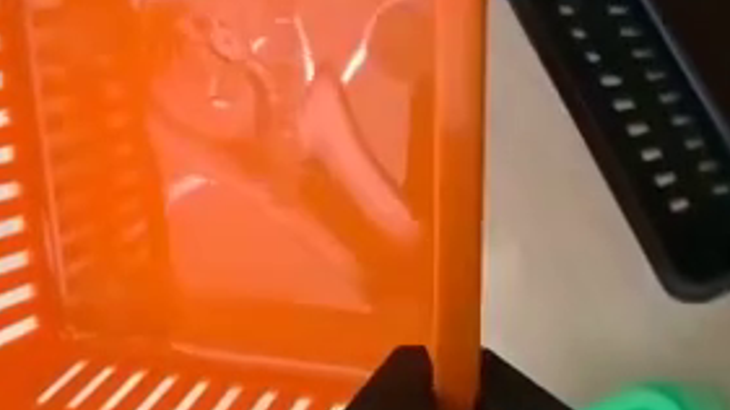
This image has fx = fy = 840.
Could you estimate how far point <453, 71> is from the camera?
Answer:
Estimated at 8.1 cm.
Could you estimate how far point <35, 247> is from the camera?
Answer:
Estimated at 18.0 cm.
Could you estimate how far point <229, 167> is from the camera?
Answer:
Estimated at 17.0 cm.
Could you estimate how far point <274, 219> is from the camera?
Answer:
Estimated at 17.0 cm.
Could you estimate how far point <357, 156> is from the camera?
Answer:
Estimated at 16.1 cm.
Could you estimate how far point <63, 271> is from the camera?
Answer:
Estimated at 18.3 cm.
